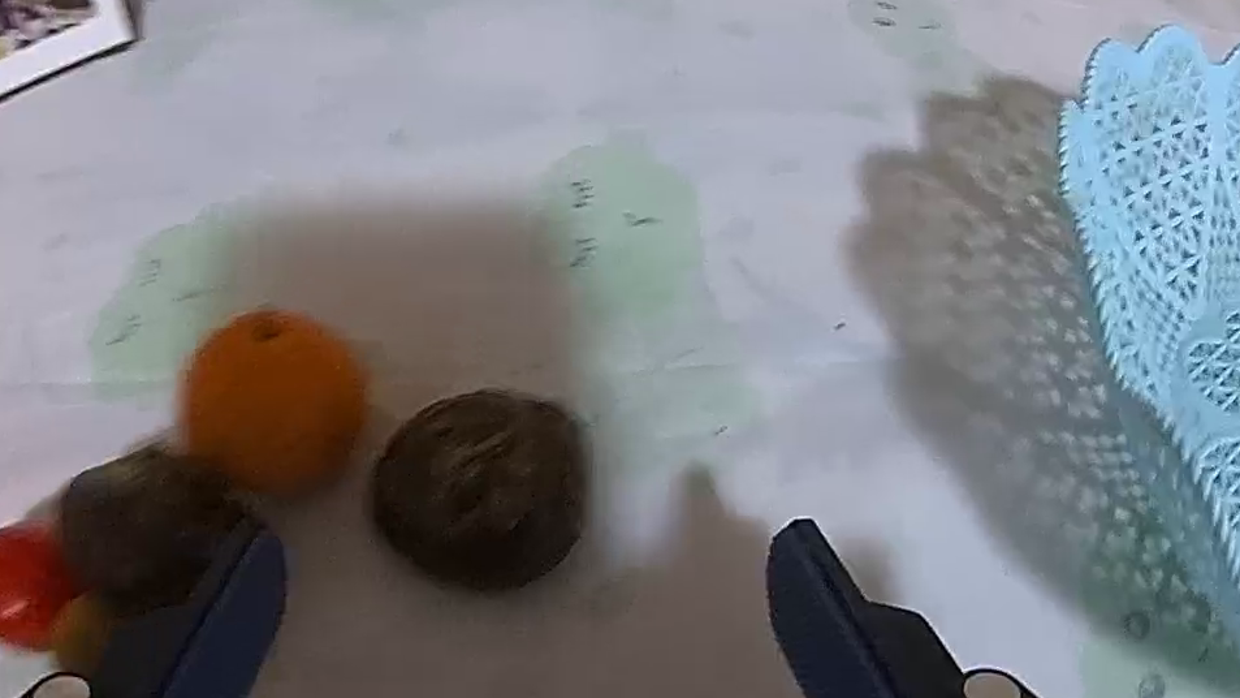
<question>Judging by the image, how wide do you think the dark round fruit near [479, 487] is? Roughly is fine.</question>
<answer>Best guess: 41 mm.</answer>
<question>How wide does the orange near [271, 403] measure? Roughly is fine.</question>
<answer>38 mm wide.</answer>
<question>Along the viewing direction, how far away is the orange near [271, 403]? Roughly is fine.</question>
<answer>144 mm, roughly.</answer>
<question>Report the depth value at the dark round fruit near [479, 487]. Roughly is fine.</question>
<answer>I'd say 137 mm.</answer>
